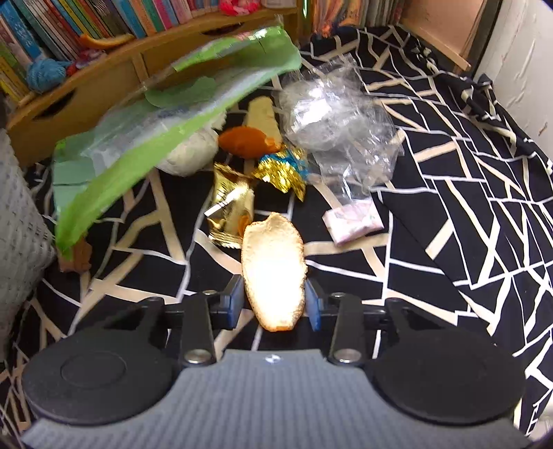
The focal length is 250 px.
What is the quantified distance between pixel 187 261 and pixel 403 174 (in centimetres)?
20.1

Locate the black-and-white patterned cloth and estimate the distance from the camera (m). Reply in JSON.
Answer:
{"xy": [449, 242], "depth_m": 0.183}

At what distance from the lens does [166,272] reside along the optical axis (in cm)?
17.2

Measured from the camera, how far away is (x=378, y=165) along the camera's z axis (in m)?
0.211

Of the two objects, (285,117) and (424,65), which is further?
(424,65)

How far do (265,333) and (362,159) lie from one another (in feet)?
0.521

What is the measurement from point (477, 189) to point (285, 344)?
0.819 ft

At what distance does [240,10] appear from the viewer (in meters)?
0.244

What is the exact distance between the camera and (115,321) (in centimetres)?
6.9

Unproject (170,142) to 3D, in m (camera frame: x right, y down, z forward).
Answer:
(-0.067, -0.050, 0.152)

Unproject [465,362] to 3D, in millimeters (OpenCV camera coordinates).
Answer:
(49, 36, 44)

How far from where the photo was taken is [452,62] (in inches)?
11.46

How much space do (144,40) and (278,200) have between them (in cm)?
25.6

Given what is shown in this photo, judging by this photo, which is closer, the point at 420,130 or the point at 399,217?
the point at 399,217

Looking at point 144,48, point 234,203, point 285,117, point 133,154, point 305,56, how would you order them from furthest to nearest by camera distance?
point 305,56, point 144,48, point 285,117, point 234,203, point 133,154

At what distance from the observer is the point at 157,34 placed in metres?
0.231

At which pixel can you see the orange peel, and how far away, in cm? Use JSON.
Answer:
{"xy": [273, 273], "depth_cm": 13.2}

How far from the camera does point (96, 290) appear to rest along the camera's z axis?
162 millimetres

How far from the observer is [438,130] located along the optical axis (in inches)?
10.08
